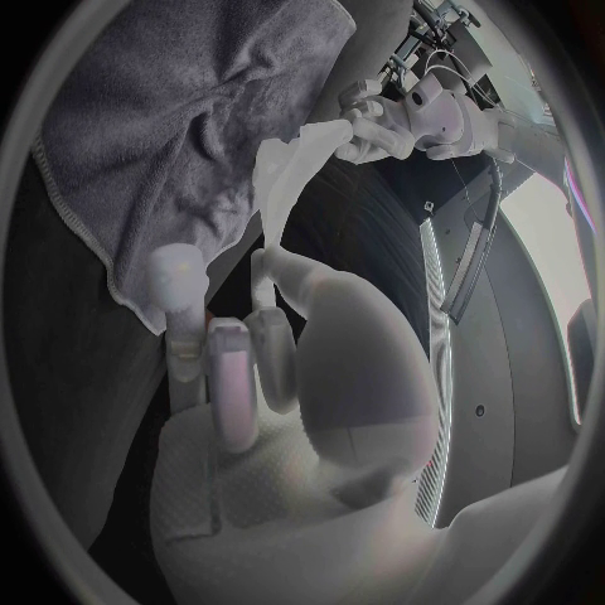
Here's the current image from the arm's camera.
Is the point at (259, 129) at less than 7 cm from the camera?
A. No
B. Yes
A. No
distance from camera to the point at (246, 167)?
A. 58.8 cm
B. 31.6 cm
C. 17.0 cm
C. 17.0 cm
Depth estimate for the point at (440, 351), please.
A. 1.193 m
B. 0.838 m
A. 1.193 m
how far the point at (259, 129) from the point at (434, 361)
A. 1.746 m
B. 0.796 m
A. 1.746 m
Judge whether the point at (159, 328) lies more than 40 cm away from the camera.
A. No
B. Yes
A. No
